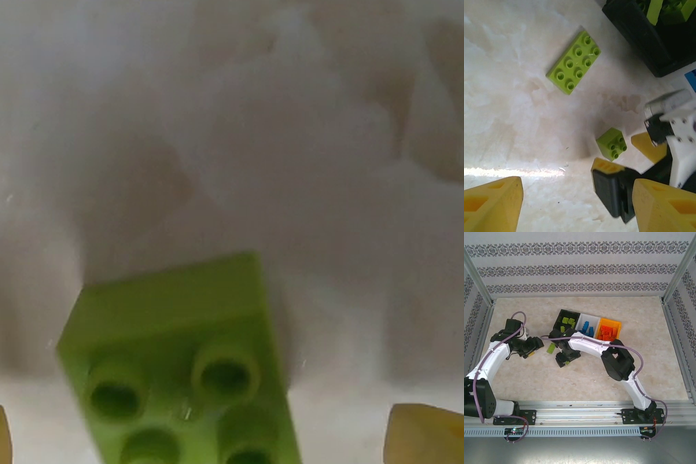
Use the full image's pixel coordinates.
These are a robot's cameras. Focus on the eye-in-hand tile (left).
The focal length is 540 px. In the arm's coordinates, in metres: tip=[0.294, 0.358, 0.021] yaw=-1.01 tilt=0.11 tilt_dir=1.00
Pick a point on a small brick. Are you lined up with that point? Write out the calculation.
Small brick: pixel (183, 372)
Spot straight below the gripper: (198, 431)
Offset right in the picture ~ -0.002 m
Offset up in the picture ~ 0.018 m
Picture right, in the arm's axes = (cos(yaw), sin(yaw)) = (cos(-1.01), sin(-1.01)) = (0.532, -0.847)
Picture up, in the arm's axes = (-sin(yaw), cos(yaw)) = (0.847, 0.532)
Move = offset right * picture right + offset up * picture up = -0.002 * (0.532, -0.847) + 0.018 * (0.847, 0.532) = (0.014, 0.011) m
Target = tip + move = (0.294, 0.358) + (0.014, 0.011) = (0.308, 0.369) m
Distance to move = sqrt(0.014**2 + 0.011**2) = 0.018 m
Lined up (within 0.02 m)? 0.018 < 0.02, so yes
